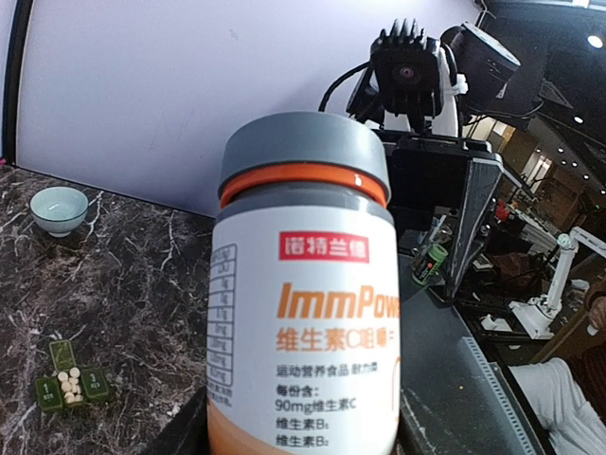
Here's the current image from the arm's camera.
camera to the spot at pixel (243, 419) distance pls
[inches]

~2.4 inches

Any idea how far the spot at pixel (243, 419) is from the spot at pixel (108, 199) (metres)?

~0.684 metres

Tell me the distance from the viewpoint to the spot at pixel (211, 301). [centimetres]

~7.6 centimetres

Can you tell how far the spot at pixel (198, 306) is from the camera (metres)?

~0.493 metres

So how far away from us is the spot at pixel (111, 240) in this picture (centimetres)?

~52.7 centimetres

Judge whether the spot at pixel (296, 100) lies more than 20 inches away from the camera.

Yep

